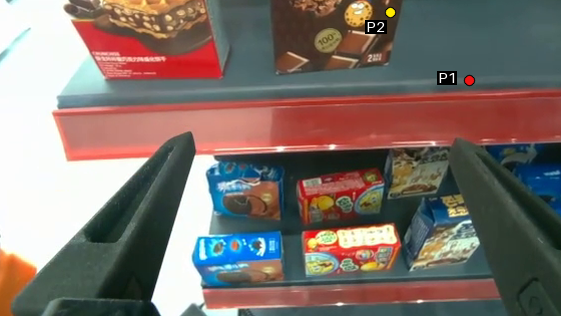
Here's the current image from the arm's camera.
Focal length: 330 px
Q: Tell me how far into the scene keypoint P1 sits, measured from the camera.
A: Around 22.8 centimeters
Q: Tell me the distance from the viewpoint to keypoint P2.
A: Around 21.4 centimeters
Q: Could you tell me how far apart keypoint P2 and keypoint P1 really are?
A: Around 7.6 centimeters
